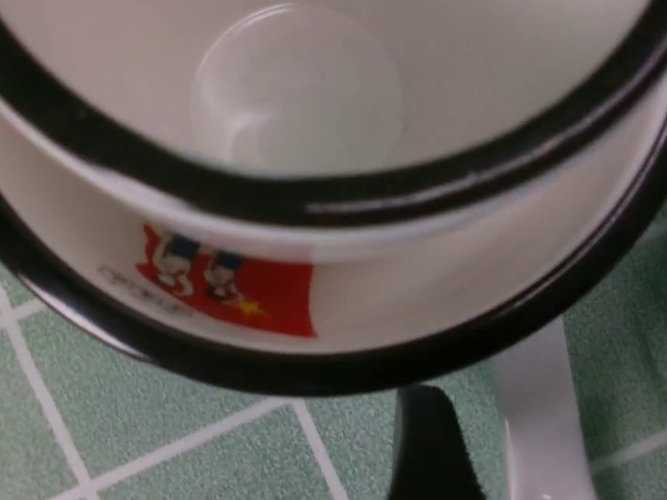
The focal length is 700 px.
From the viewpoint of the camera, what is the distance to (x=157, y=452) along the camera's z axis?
14.1 cm

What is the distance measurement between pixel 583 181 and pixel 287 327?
0.144ft

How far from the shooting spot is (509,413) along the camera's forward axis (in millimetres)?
145

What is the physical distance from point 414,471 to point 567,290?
0.031 m

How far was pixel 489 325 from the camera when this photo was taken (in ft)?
0.295

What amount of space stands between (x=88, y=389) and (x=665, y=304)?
11.7cm

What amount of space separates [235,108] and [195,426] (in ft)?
0.210

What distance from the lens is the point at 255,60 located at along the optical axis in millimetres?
134

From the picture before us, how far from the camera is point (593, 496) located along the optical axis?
0.146 m

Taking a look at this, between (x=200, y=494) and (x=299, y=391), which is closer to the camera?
(x=299, y=391)

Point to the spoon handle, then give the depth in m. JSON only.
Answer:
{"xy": [546, 440], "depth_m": 0.145}

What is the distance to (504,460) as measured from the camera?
0.145 meters

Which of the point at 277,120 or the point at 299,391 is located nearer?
the point at 299,391

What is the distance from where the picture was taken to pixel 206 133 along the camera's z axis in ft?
0.436

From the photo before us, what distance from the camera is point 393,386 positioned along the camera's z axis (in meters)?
0.090

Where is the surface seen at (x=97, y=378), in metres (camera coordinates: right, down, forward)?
(-0.048, 0.026, 0.140)

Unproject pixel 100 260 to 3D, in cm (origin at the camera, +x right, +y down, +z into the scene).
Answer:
(-3.1, 0.1, 9.2)
